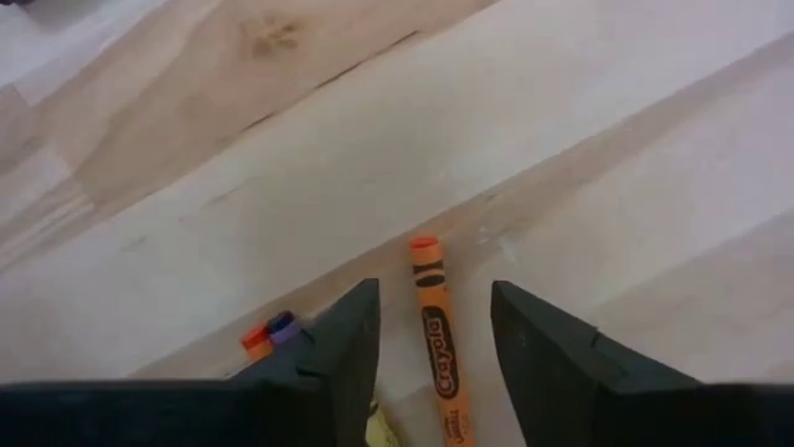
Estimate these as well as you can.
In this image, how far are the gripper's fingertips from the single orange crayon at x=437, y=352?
0.017m
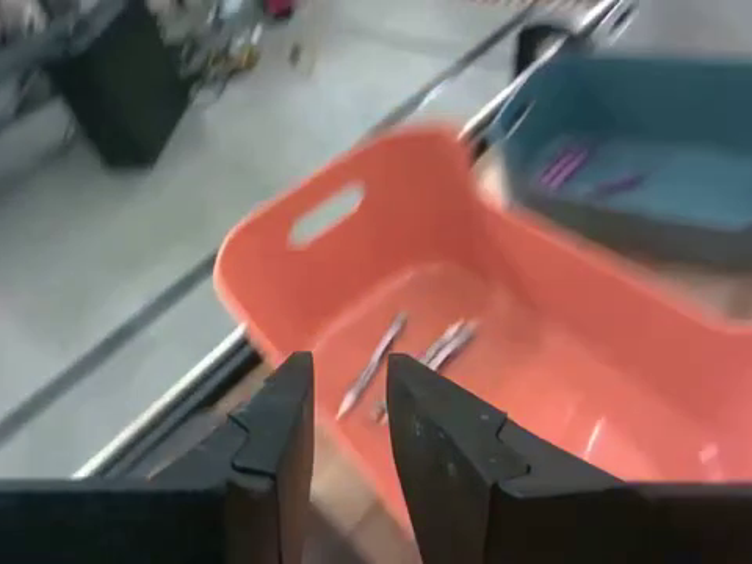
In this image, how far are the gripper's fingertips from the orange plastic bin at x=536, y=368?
0.258m
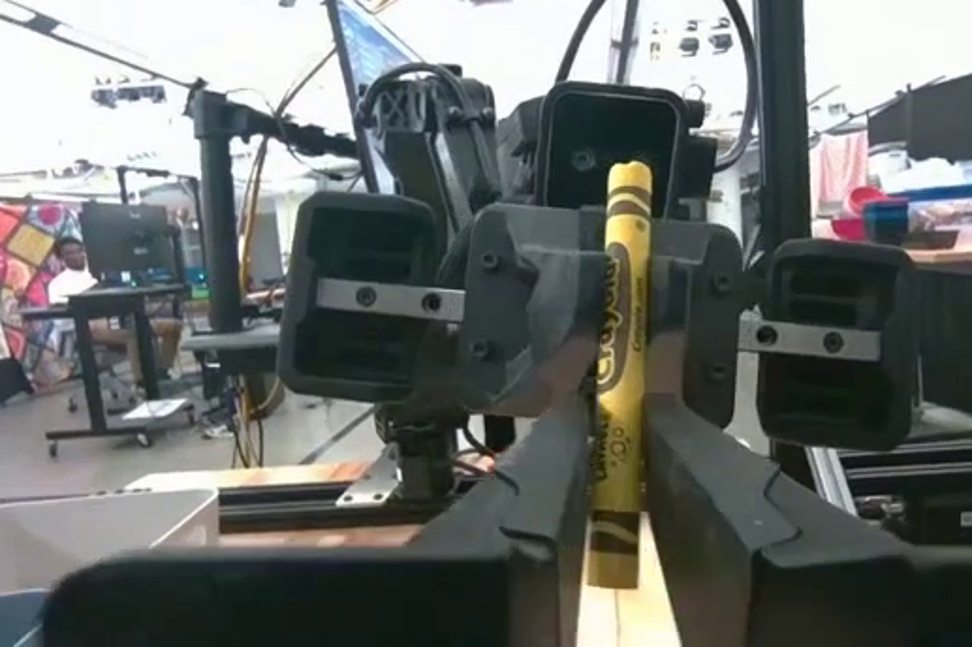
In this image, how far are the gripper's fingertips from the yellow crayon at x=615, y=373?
0.013m
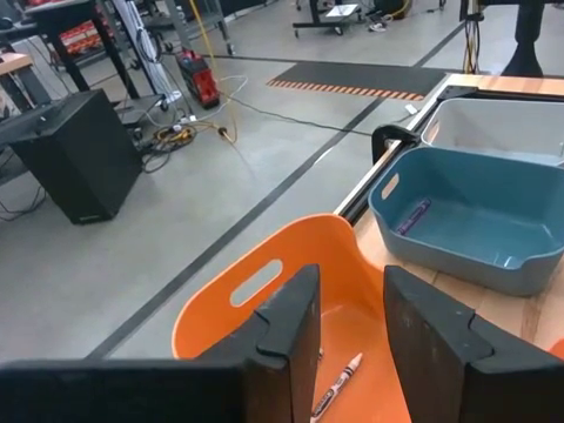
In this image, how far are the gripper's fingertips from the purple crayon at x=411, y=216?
0.408m
